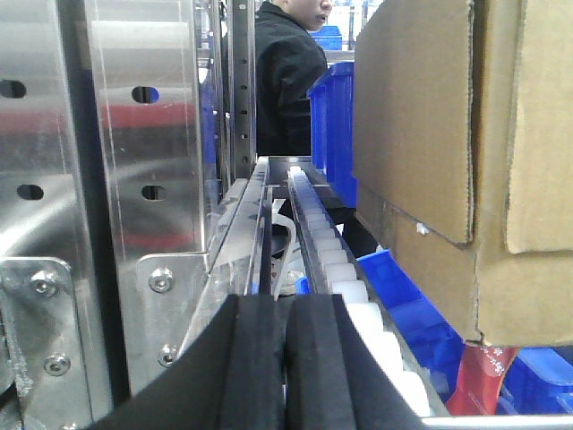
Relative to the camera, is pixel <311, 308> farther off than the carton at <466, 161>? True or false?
False
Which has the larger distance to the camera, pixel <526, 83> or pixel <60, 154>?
That would be pixel <60, 154>.
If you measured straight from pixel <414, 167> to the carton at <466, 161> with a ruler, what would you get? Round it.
7 centimetres
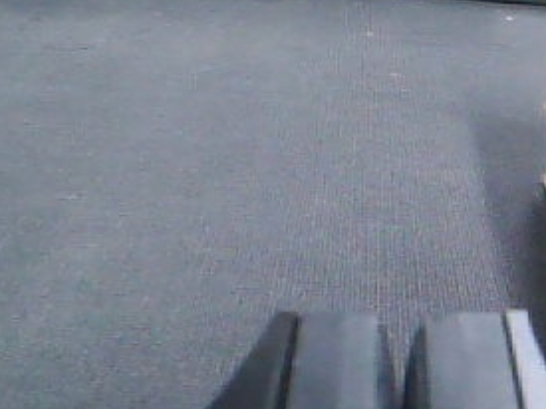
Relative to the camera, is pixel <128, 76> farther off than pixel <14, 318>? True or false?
True
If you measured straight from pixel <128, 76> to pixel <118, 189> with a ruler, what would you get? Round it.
20 centimetres
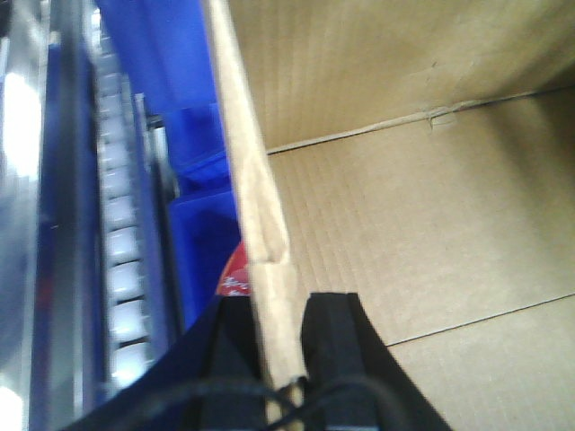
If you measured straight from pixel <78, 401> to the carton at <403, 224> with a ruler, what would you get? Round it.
28 centimetres
